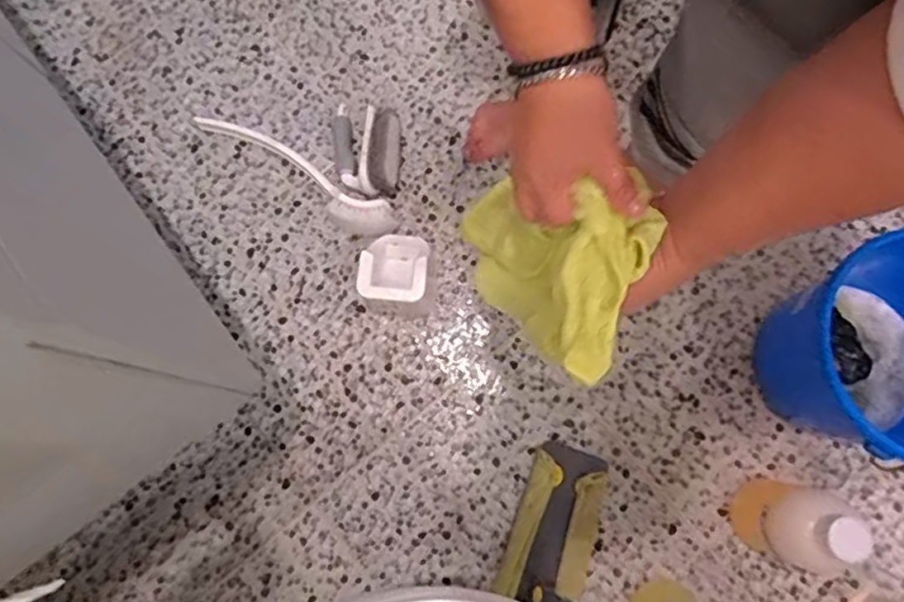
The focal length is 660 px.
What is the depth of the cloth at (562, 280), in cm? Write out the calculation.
Edge pixels: (466, 211), (639, 279)
True size: about 15.0 cm
Apparent size = sqrt((639 - 466)^2 + (279 - 211)^2) = 186 px
Distance from the camera = focal length * true size / apparent size = 660 * 15.0 / 186 = 53.2 cm
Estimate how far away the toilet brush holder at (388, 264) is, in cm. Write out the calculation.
Edge pixels: (357, 269), (428, 269)
True size: about 10.4 cm
Apparent size = 428 - 357 = 71 px
Distance from the camera = focal length * true size / apparent size = 660 * 10.4 / 71 = 96.7 cm
